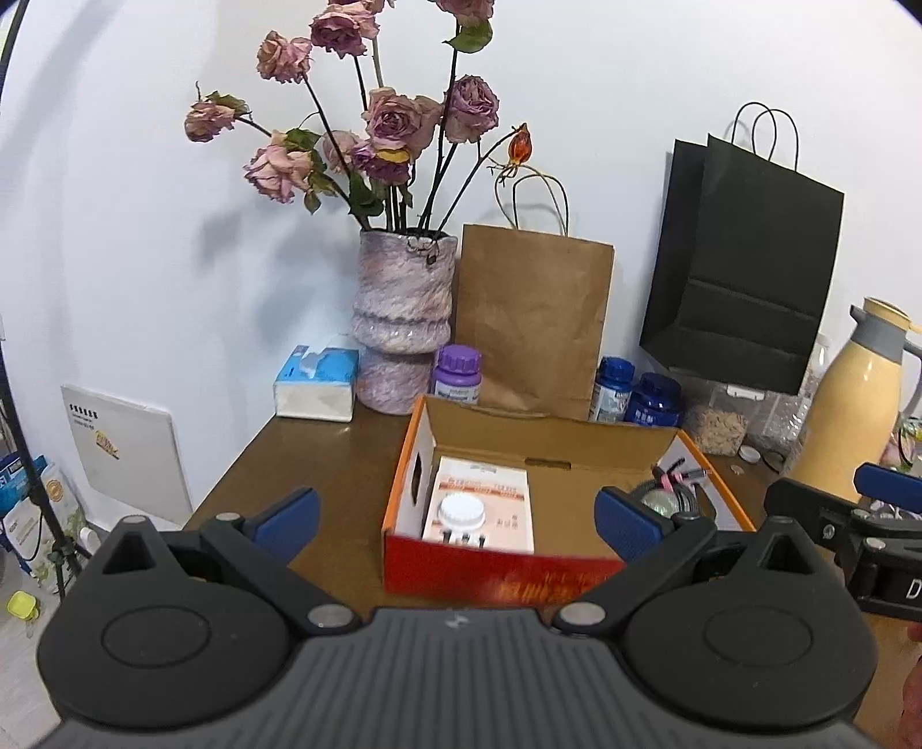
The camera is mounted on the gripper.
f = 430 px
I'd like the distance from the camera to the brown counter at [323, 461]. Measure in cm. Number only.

45.7

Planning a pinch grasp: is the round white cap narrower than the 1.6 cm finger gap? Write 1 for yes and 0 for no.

0

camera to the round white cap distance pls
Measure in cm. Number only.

35.7

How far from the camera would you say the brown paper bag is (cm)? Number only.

55.0

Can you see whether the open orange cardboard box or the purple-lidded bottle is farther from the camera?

purple-lidded bottle

